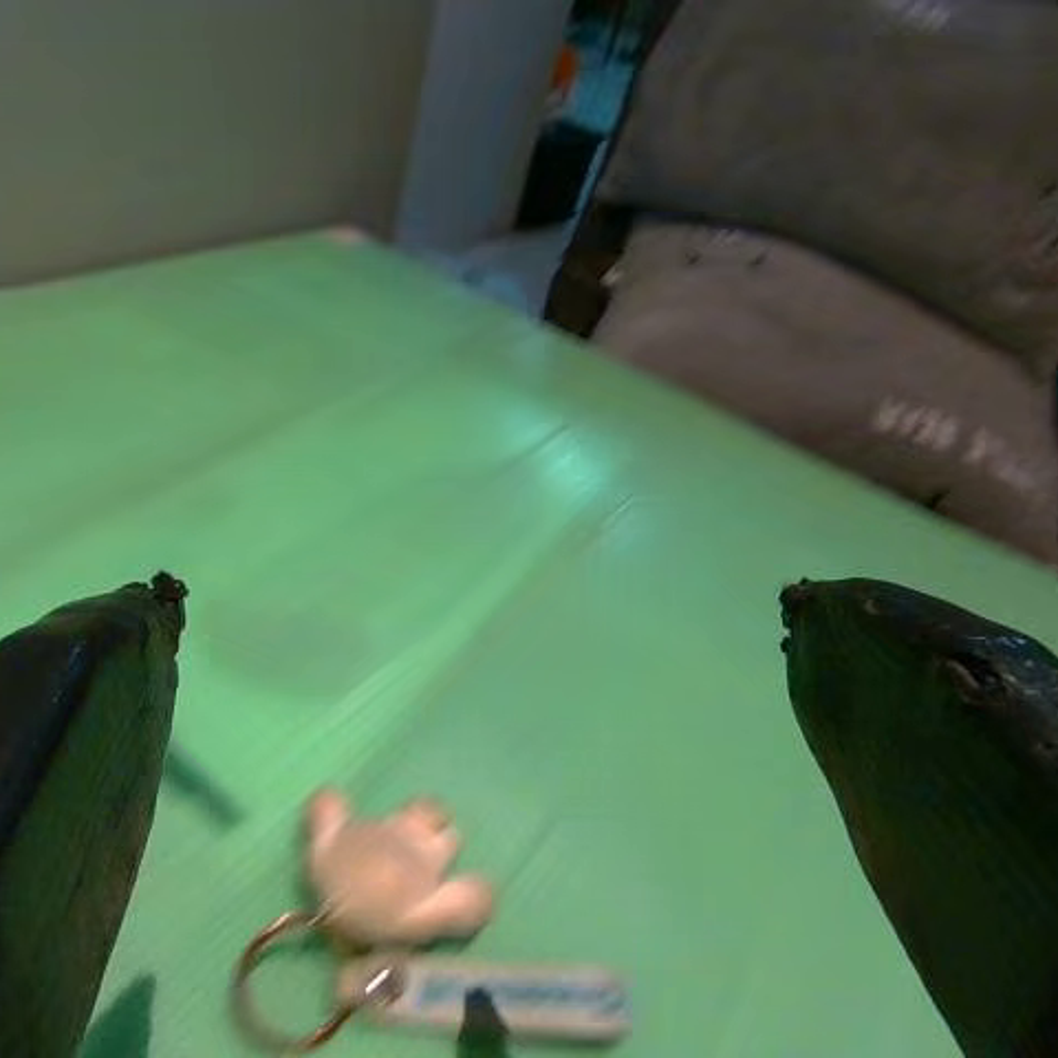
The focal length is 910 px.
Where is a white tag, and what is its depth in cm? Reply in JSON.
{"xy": [541, 1001], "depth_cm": 22.1}
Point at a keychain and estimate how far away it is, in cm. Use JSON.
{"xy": [389, 902], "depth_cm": 21.8}
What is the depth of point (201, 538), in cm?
35.1
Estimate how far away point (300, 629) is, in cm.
32.3
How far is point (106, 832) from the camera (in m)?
0.077
